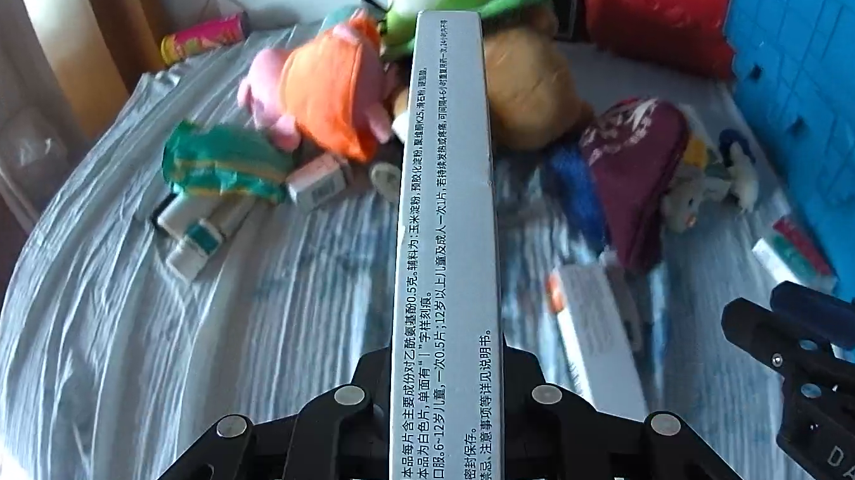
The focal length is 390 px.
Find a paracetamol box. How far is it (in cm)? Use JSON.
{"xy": [447, 435], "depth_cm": 6.2}
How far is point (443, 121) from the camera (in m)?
0.089
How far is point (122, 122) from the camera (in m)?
0.529
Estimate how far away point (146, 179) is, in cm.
41.9
